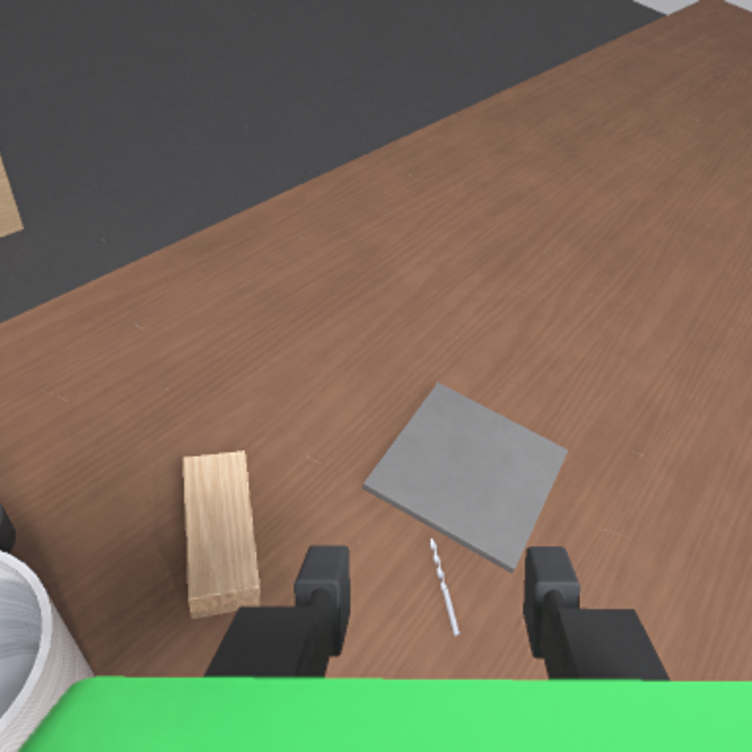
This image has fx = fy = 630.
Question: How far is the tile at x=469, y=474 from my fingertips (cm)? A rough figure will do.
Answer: 29 cm

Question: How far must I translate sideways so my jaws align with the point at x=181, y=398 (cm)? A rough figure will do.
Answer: left by 18 cm

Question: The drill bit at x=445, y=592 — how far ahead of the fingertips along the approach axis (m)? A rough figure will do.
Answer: 0.20 m

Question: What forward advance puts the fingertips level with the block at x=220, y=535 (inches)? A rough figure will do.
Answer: 7 in

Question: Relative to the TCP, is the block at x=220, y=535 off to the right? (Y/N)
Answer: N

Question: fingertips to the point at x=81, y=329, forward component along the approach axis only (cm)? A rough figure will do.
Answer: 32 cm

